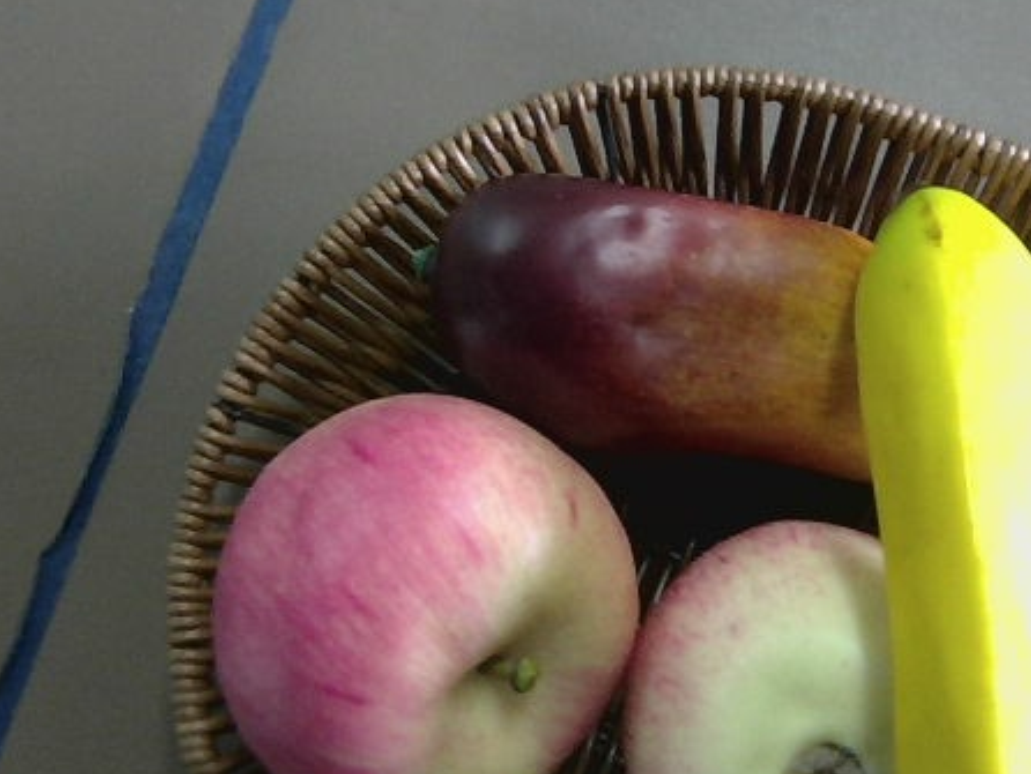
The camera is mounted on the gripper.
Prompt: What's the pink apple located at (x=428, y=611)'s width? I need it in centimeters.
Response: 8.0 centimeters

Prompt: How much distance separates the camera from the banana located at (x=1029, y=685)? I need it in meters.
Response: 0.160 meters

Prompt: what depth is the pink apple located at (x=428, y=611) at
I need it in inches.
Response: 7.3 inches

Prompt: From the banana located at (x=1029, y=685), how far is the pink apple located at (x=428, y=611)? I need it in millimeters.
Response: 98 millimeters

